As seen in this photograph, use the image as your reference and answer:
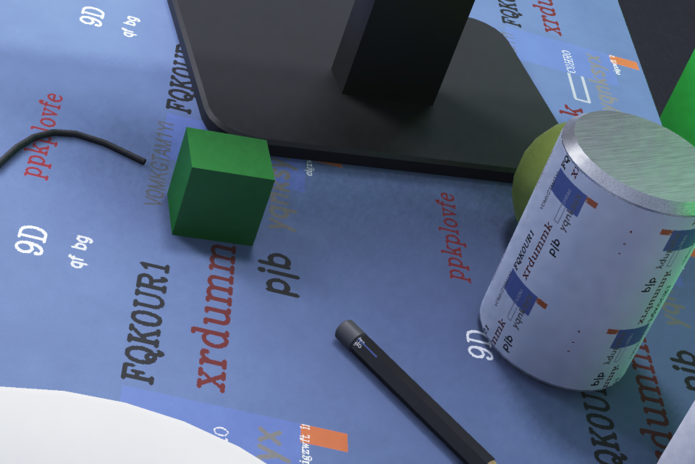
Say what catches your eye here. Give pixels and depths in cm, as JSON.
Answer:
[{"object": "can", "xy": [594, 251], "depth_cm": 61.8}]

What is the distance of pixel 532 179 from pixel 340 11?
8.38 inches

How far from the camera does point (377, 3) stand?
0.77 m

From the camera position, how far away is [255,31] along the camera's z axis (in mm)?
823

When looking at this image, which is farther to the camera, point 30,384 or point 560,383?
point 560,383

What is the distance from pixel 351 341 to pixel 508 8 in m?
0.41

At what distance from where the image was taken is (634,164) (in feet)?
2.03

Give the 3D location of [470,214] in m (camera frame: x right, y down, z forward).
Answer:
(0.064, -0.009, 0.758)

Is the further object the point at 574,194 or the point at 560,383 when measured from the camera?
the point at 560,383

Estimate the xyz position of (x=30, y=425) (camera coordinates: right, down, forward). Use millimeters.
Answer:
(-114, 70, 525)

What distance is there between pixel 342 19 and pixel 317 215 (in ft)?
0.63

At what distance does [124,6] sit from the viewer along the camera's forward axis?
2.694 ft

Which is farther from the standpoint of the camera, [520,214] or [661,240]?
[520,214]

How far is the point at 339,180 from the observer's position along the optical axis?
29.36 inches

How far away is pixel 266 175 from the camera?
659mm

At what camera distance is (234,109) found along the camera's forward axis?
751 mm

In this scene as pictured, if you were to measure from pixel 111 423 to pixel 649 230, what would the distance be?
0.23 meters

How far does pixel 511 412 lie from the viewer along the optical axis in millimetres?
641
